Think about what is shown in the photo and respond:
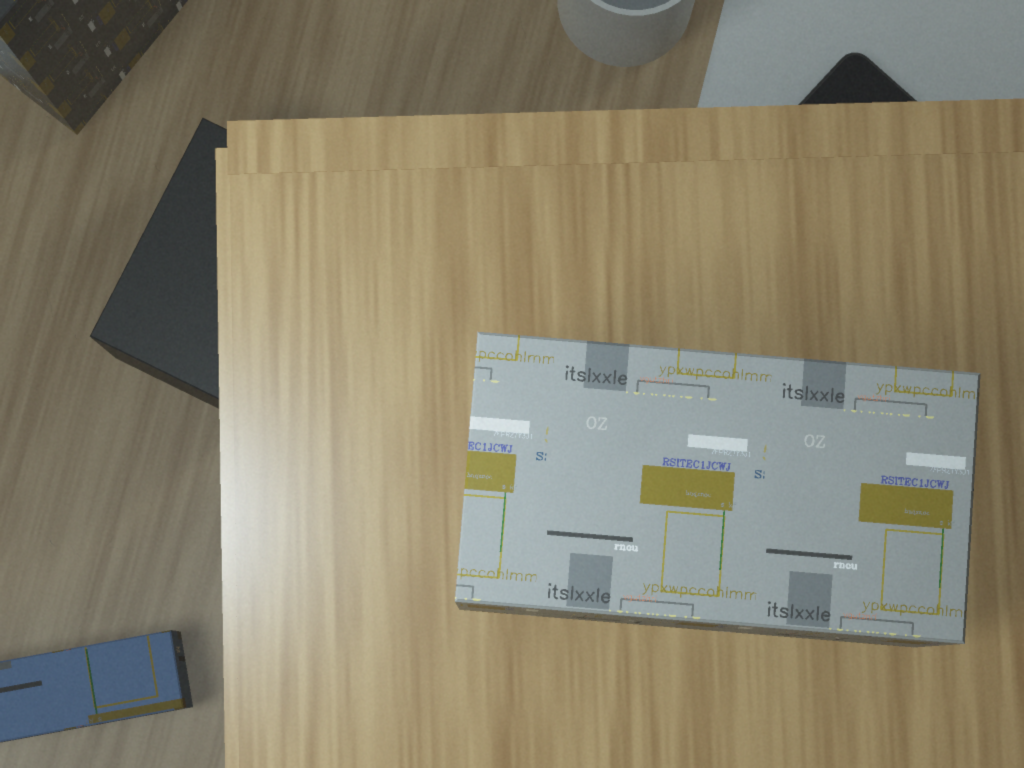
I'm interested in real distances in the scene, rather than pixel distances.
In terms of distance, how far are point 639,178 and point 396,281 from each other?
0.254 ft

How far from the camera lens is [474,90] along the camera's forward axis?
52.72 inches

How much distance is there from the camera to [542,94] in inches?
52.72

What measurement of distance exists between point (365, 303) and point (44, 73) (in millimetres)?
578

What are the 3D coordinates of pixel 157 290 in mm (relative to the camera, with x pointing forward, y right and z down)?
(1235, -185, -49)

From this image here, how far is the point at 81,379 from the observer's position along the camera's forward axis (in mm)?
1317

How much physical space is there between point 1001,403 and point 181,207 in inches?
25.31

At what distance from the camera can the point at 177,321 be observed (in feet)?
4.05

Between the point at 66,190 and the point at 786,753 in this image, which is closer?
the point at 786,753

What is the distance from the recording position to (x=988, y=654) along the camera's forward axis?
68.0 centimetres

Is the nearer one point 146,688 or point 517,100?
point 146,688

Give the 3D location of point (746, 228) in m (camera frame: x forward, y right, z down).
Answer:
(0.695, 0.069, -0.046)

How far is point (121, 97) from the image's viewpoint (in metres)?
1.34

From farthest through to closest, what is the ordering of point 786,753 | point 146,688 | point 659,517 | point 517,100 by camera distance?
point 517,100, point 146,688, point 786,753, point 659,517

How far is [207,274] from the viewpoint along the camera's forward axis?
1.24m

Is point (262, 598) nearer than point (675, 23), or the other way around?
point (262, 598)

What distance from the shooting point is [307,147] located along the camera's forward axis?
0.70 metres

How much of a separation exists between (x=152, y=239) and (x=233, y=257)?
55.7 centimetres

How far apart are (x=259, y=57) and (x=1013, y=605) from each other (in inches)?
29.94

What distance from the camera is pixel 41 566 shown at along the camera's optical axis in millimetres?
1305

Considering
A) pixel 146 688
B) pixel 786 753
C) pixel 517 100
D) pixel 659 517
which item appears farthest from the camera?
pixel 517 100

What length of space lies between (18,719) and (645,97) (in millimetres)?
485

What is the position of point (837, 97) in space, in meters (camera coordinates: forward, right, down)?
(1.333, 0.183, -0.161)
